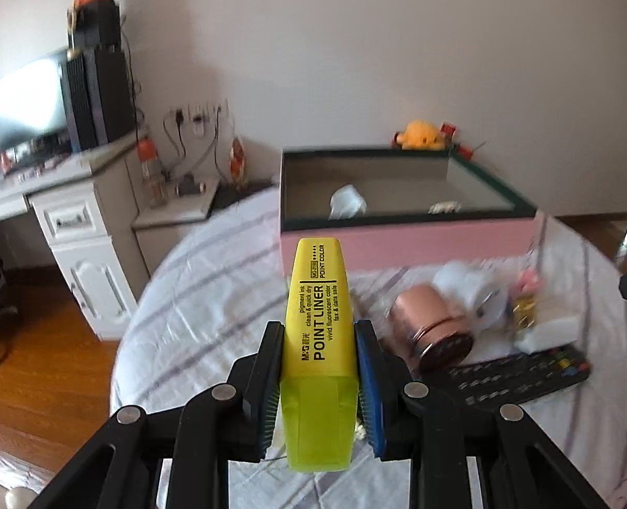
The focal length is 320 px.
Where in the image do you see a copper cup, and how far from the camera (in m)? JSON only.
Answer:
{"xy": [432, 332], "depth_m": 0.189}

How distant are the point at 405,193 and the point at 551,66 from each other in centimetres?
176.5

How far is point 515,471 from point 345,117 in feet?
4.689

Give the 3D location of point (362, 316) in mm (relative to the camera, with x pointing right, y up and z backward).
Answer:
(38, -48, -241)

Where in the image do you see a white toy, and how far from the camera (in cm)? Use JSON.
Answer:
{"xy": [472, 290], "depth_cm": 21.1}

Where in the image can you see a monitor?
(28, 109)

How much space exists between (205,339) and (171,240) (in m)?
0.975

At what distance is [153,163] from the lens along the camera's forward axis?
1034 mm

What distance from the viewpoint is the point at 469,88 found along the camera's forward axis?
1.286 m

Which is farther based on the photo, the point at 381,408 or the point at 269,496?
the point at 269,496

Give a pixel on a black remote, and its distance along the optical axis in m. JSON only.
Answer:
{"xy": [519, 375], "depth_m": 0.174}

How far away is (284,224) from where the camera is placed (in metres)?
0.277

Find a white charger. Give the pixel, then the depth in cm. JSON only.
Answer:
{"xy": [546, 332], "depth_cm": 18.5}

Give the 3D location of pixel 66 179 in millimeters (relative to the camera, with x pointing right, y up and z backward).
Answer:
(-771, 229, -758)

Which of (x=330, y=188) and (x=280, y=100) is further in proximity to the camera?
(x=280, y=100)

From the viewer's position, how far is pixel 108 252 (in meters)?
0.910

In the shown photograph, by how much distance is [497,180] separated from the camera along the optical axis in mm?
362

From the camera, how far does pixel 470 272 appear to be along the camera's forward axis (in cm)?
22.4

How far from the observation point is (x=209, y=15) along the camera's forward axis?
0.988 m

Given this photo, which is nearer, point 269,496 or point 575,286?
point 269,496

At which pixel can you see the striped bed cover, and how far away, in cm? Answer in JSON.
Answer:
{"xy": [220, 281], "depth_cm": 29.4}

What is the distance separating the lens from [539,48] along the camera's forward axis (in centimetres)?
115.9

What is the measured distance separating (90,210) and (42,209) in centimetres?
21.0
